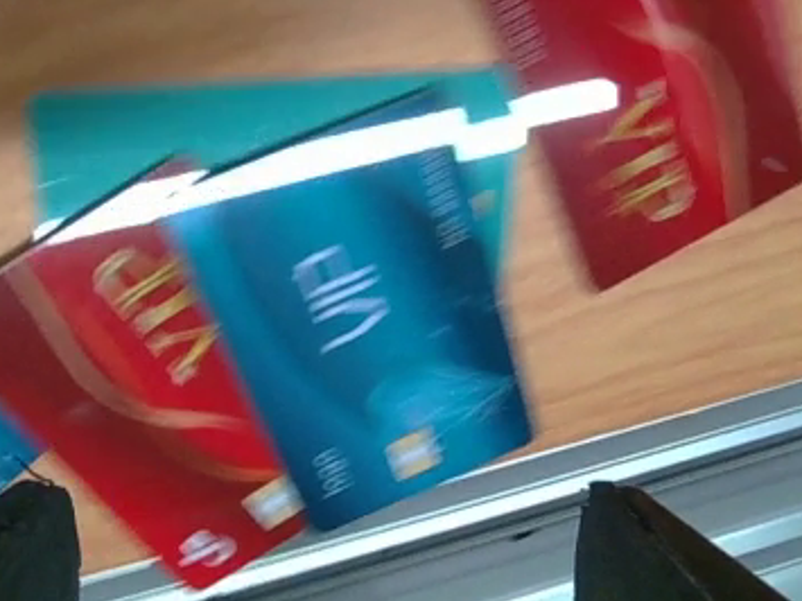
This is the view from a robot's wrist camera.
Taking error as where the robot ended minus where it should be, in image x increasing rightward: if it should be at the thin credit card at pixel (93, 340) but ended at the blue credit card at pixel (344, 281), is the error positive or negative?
Positive

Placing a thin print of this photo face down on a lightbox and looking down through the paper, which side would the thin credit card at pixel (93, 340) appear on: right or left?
Right

